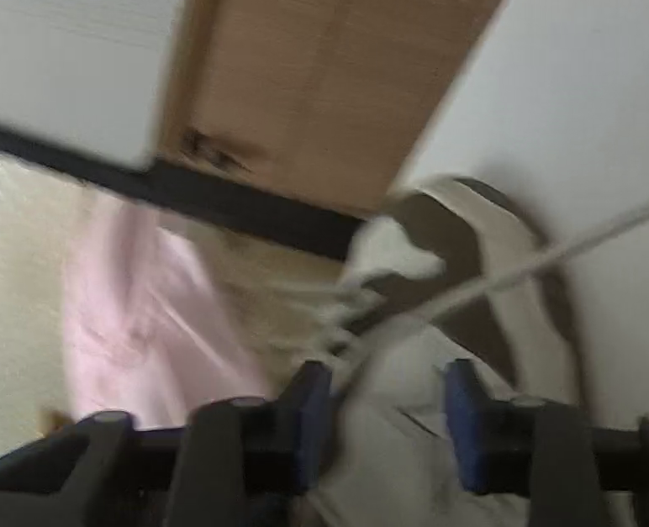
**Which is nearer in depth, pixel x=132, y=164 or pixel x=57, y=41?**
Pixel x=57, y=41

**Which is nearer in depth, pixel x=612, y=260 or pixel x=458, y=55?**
Pixel x=612, y=260

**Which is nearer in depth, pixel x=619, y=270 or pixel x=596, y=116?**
Pixel x=619, y=270

